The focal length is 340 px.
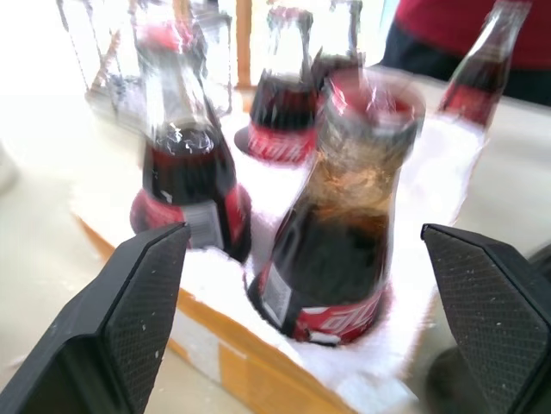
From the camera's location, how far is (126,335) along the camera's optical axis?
0.063m

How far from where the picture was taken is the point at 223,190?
0.166 metres

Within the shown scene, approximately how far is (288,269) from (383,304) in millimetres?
50

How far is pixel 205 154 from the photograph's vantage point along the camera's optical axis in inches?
6.14

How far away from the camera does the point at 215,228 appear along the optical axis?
16.9 cm

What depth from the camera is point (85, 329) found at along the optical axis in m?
0.056

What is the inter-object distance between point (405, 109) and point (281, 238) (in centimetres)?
6.3

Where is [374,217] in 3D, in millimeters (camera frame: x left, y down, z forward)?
(-34, 3, 116)

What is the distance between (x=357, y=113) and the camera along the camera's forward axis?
0.310 feet

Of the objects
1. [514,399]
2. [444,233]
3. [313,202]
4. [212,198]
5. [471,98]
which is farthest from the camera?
[471,98]

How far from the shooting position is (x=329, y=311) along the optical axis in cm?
13.0

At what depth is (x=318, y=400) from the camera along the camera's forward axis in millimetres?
130

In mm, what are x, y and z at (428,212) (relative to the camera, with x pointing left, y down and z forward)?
(-88, 2, 194)

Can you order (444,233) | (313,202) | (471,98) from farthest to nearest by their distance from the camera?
(471,98)
(313,202)
(444,233)

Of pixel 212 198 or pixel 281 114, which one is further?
pixel 281 114

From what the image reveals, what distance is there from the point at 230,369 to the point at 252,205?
3.36 inches

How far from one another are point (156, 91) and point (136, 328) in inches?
4.11

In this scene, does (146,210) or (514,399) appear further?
(146,210)

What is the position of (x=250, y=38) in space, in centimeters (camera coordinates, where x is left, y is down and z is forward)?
(4.0, -27.2, 54.1)

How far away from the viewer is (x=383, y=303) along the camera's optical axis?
0.149 m

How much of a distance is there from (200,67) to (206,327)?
0.368 feet

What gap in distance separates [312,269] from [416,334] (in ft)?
0.174

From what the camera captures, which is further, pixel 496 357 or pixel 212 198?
pixel 212 198
